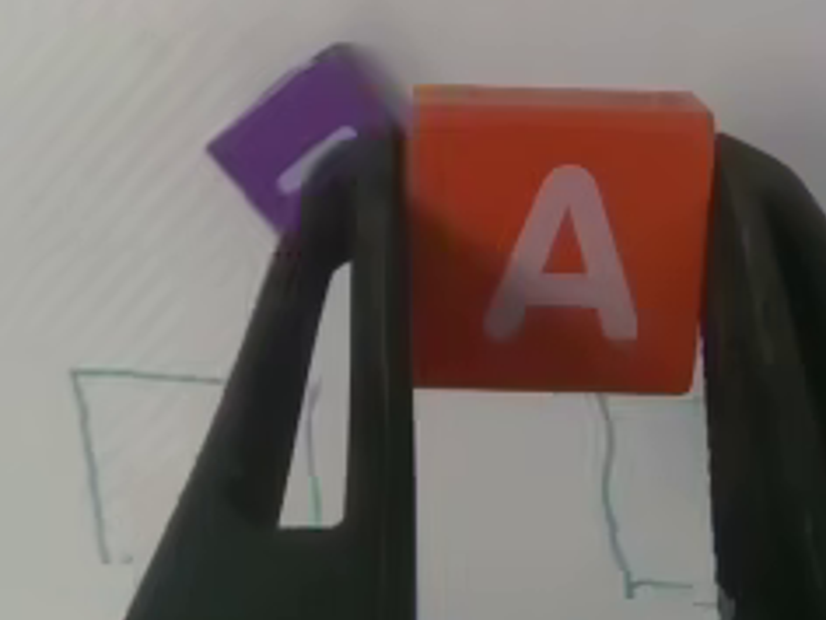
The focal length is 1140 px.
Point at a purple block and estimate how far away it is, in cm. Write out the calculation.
Location: (323, 106)
Edge pixels: (242, 192), (373, 76)
Size in the image = sqrt((373 - 242)^2 + (192 - 76)^2) = 175 px
Physical size ≈ 3.2 cm
Distance = focal length * physical size / size in the image = 1140 * 3.2 / 175 = 20.8 cm
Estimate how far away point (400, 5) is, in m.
0.215
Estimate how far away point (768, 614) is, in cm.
8.3
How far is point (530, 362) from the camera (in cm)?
11.9
